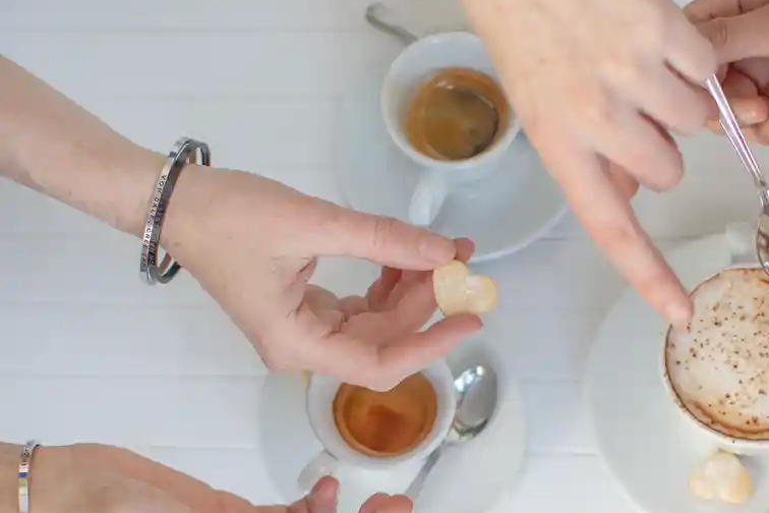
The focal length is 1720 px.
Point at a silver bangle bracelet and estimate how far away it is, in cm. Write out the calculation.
Pixel: (161, 211)
Edges: (145, 285), (186, 136)
Size in pixels = √((186 - 145)² + (285 - 136)²) = 155 px
True size ≈ 6.6 cm
Depth = focal length × true size / size in pixels = 1720 × 6.6 / 155 = 73.2 cm
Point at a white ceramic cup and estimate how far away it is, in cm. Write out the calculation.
Pixel: (753, 442)
Edges: (734, 453), (757, 265)
Size in pixels = √((757 - 734)² + (453 - 265)²) = 189 px
True size ≈ 8.2 cm
Depth = focal length × true size / size in pixels = 1720 × 8.2 / 189 = 74.6 cm
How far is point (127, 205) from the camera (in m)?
0.74
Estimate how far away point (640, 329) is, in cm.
78.6
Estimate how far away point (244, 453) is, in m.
0.80
